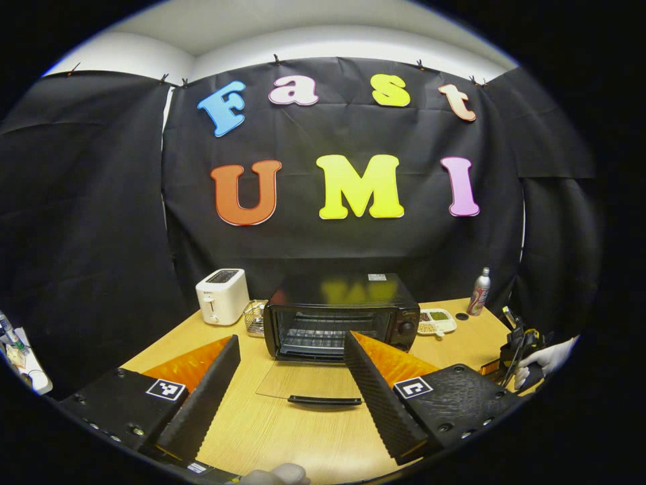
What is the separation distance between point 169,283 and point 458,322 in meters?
1.19

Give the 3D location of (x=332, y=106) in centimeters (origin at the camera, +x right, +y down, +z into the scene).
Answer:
(6.9, -69.2, 78.5)

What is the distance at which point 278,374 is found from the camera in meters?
0.42

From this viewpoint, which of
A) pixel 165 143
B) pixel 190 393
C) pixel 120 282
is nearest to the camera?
pixel 190 393

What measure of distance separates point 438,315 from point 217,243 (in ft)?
3.08

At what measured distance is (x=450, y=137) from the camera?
77.1 cm

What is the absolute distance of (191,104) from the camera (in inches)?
28.97

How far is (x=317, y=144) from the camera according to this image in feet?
2.69

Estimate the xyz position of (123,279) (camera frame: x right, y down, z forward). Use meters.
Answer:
(-0.783, 0.164, 0.565)

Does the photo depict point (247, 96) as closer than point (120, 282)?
No

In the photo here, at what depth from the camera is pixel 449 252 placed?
2.758 ft

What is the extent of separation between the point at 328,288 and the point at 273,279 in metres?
0.43

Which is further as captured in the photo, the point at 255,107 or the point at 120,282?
the point at 255,107

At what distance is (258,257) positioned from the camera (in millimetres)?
878

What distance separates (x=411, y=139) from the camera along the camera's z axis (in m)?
0.80

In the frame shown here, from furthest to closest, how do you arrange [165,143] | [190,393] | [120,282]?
[165,143], [120,282], [190,393]

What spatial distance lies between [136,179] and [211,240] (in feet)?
1.56

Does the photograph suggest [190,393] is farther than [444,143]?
No

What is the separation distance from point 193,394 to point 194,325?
2.294 feet

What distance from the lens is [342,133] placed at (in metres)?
0.81

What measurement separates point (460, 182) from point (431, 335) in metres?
0.73

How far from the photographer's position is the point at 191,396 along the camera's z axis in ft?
0.18

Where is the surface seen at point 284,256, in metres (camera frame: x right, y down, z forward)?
(-0.157, 0.065, 0.879)
